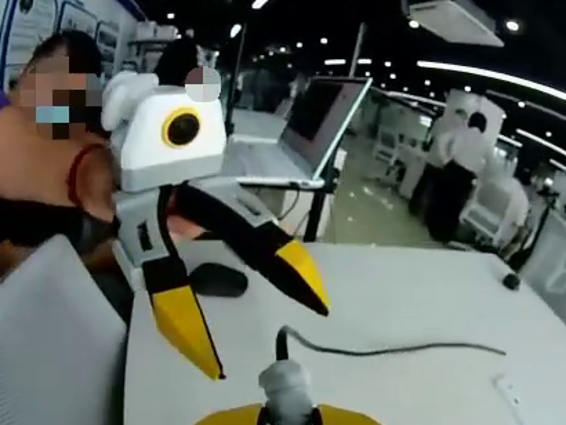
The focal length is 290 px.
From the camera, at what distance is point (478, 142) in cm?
244.6

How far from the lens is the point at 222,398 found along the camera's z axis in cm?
28.0

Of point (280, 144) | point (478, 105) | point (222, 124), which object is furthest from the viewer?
point (478, 105)

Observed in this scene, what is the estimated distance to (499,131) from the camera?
364.3 centimetres

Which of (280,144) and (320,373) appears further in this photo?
(280,144)

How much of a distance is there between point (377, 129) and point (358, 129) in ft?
1.316

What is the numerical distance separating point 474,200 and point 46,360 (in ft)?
10.535

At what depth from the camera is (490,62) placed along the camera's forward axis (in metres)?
3.010

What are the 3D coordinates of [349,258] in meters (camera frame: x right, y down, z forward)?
(0.151, 0.102, 0.642)

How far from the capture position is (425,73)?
168.30 inches

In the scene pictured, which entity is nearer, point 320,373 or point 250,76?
point 320,373

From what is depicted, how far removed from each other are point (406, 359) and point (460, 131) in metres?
2.953

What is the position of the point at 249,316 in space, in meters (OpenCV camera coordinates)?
(-0.051, 0.155, 0.415)

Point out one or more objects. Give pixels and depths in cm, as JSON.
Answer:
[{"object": "gland", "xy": [285, 392], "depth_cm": 9.3}]

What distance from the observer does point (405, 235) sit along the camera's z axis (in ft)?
9.524

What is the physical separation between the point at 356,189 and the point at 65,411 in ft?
13.183

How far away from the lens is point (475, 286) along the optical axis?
2.175 feet

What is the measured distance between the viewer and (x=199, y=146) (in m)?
0.183
